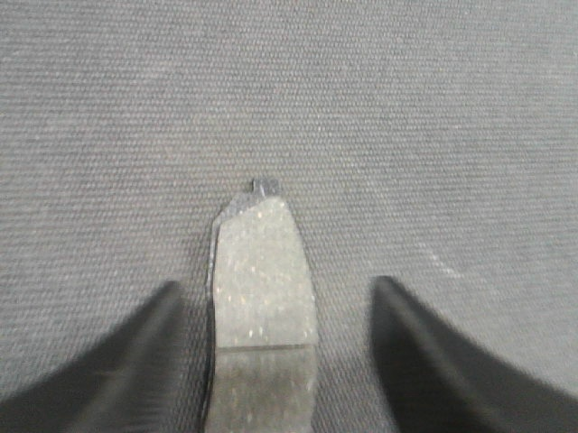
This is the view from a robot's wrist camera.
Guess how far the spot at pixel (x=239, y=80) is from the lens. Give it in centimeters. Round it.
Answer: Looks like 17 cm.
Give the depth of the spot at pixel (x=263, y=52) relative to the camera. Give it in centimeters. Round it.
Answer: The depth is 18 cm.
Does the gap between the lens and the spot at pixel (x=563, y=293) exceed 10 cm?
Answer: yes
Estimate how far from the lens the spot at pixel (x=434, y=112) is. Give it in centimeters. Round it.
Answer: Looks like 19 cm.
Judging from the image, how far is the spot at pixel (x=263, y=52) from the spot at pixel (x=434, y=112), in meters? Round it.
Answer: About 0.08 m apart.
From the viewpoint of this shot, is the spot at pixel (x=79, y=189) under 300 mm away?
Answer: yes
